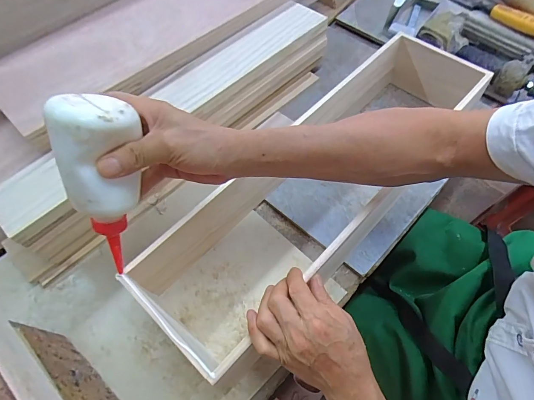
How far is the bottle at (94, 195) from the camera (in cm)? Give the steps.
Edge pixels: (73, 93), (121, 274)
True size ≈ 17.0 cm
Size in the image = √((121 - 73)² + (274 - 93)²) = 187 px
Focal length ≈ 320 px
Distance = focal length × true size / size in the image = 320 × 17.0 / 187 = 29.1 cm
